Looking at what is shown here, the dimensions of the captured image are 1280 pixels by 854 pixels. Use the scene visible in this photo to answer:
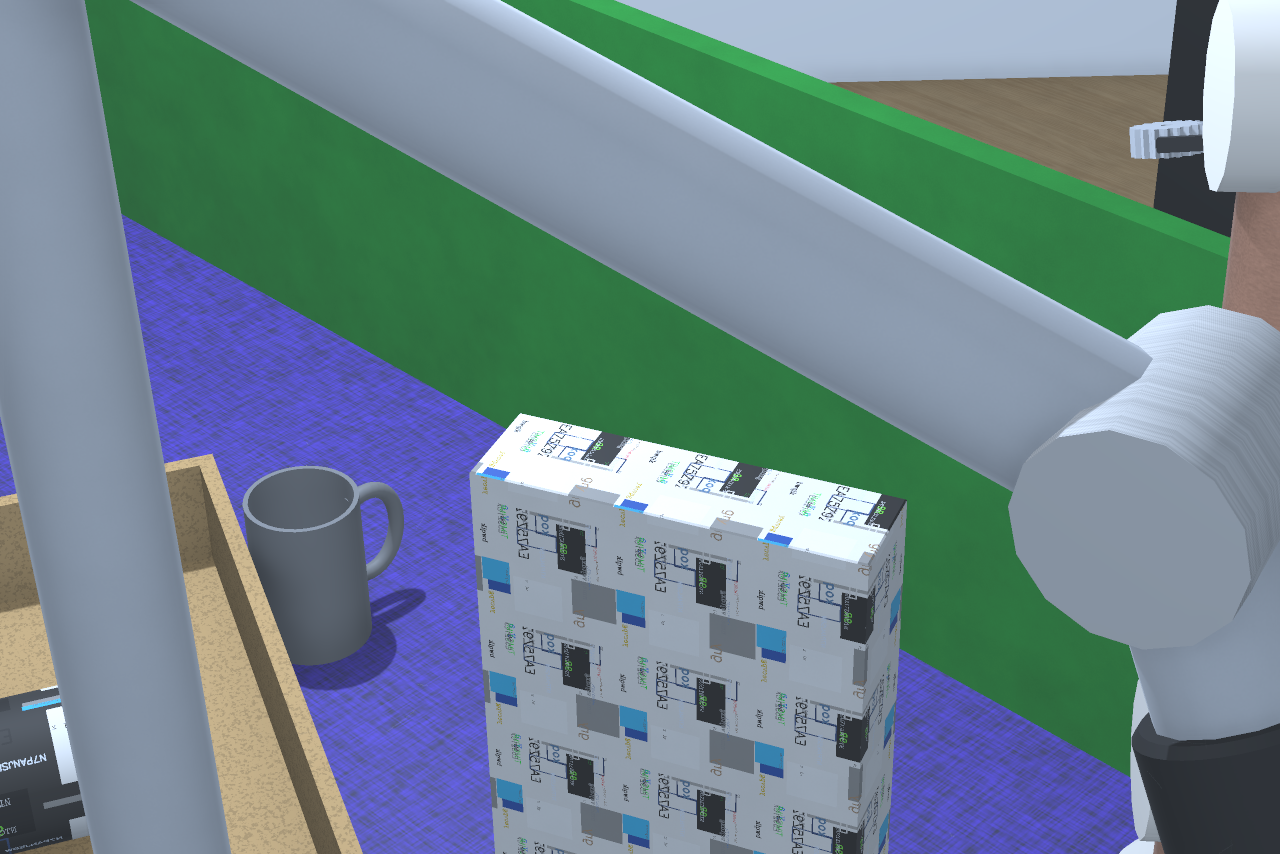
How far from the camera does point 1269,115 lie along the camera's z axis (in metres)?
0.973

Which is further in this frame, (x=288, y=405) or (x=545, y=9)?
(x=288, y=405)

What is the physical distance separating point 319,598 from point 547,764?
29.1 centimetres

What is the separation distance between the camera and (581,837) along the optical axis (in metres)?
1.205

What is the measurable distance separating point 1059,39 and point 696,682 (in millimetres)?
2858

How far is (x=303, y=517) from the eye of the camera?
1.477 meters

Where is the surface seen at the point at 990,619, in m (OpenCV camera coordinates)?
(0.223, 0.123, 1.527)

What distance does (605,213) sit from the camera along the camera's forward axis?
684mm

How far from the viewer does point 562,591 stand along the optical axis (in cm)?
112.2

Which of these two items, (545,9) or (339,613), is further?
(545,9)

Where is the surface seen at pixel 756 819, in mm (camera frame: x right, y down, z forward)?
(56, 188, 1149)

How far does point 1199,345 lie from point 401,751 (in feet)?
2.634

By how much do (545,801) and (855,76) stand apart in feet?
9.068

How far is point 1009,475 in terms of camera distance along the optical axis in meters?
0.674

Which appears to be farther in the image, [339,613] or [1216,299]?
[339,613]

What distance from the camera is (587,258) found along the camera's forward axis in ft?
5.495

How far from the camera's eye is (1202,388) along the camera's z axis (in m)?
0.654

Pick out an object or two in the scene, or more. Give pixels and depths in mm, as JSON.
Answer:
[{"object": "gear", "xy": [1156, 130], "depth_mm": 1457}]
